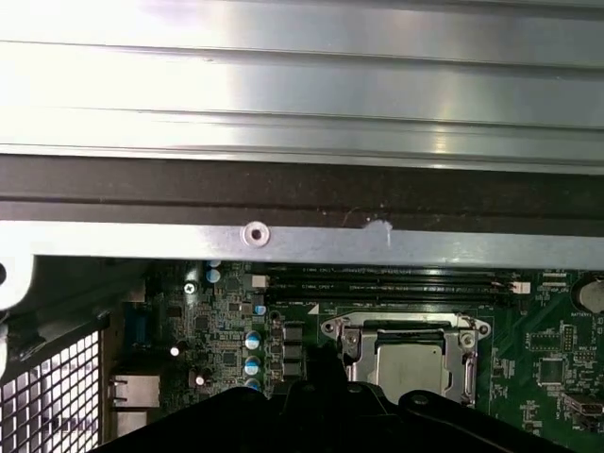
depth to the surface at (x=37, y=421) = 13.5 cm.
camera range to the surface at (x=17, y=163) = 6.7 cm.
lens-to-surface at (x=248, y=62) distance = 24.1 cm.
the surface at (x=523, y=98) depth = 24.7 cm.
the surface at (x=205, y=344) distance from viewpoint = 22.0 cm.
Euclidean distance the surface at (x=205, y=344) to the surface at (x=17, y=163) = 17.2 cm.
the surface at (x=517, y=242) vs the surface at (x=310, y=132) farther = The surface at (x=310, y=132).
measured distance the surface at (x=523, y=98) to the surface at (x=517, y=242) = 22.5 cm.
